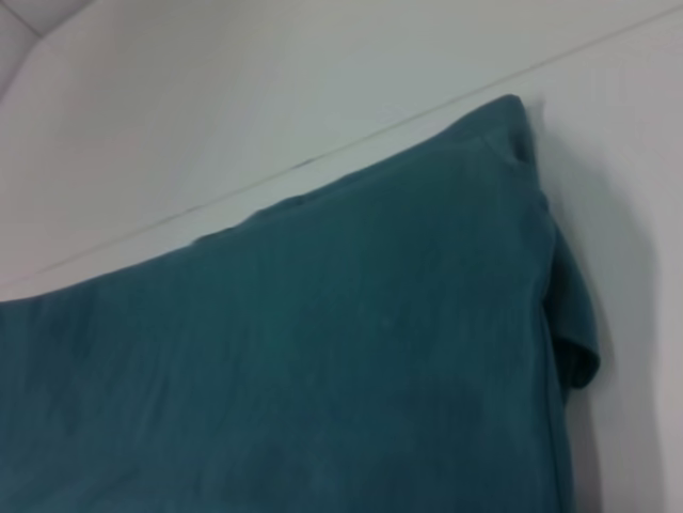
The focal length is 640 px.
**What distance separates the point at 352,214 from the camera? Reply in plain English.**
The camera is separated from the point at 352,214 by 0.36 metres.

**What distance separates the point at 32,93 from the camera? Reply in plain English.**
The camera is separated from the point at 32,93 by 0.98 metres.

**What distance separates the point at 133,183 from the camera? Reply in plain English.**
The camera is separated from the point at 133,183 by 0.60 metres.

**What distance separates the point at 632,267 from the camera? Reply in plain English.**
The camera is separated from the point at 632,267 by 0.27 metres.

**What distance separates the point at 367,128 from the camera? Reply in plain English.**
The camera is separated from the point at 367,128 by 0.43 metres.

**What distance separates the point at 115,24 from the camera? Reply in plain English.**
The camera is separated from the point at 115,24 by 0.92 metres.

